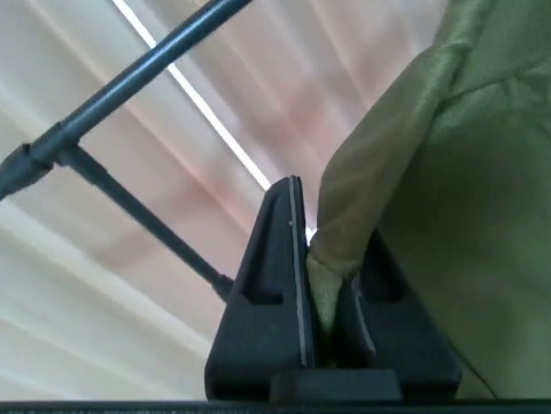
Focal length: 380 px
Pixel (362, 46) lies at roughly 63.5 centimetres from the camera.
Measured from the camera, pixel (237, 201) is 73.7 centimetres away.
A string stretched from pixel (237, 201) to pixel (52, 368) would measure 57.8 centimetres.
